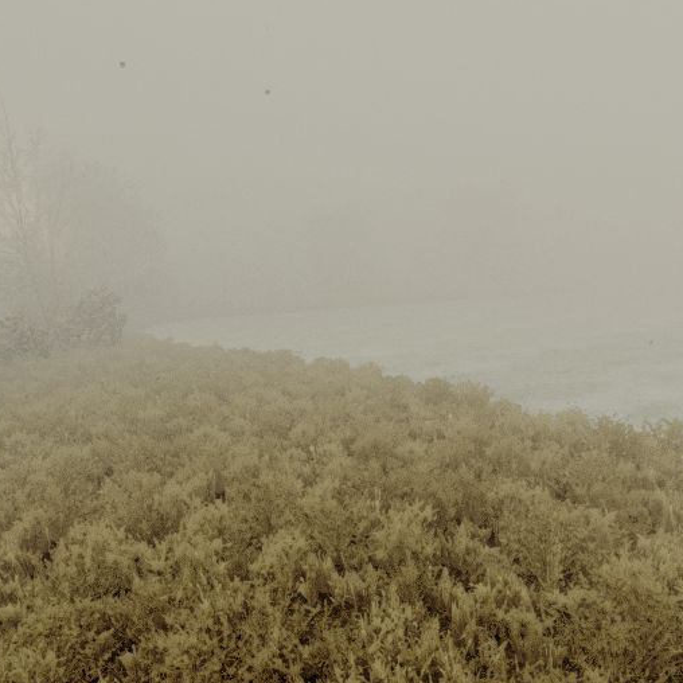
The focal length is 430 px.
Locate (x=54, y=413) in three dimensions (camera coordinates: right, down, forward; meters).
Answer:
(-6.96, 1.76, 10.08)

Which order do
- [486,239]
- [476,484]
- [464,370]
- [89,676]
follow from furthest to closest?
[486,239]
[464,370]
[476,484]
[89,676]

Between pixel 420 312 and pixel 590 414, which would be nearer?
pixel 590 414

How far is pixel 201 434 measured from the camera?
24.5 ft

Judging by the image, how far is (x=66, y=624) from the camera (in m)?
3.24

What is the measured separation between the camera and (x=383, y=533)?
157 inches

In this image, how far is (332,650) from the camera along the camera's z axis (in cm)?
285

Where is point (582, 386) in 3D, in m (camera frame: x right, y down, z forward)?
(6.12, 1.19, 11.10)

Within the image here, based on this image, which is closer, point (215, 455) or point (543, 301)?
point (215, 455)

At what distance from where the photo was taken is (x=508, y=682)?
295cm

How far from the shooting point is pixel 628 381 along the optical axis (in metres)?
11.4

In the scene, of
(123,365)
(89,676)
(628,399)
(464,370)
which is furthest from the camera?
(123,365)

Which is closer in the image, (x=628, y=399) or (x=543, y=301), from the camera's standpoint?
(x=628, y=399)

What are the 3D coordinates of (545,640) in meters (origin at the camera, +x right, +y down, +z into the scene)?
(1.49, 2.21, 3.07)

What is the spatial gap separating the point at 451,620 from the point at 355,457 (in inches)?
122

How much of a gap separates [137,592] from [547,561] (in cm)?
352

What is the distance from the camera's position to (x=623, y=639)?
2702mm

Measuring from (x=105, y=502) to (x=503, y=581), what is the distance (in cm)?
488

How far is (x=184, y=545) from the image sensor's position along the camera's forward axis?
3702mm

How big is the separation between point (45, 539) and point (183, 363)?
11.6m

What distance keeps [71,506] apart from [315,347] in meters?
18.2

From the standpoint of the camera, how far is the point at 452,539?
4597 mm

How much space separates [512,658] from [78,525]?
4.91m
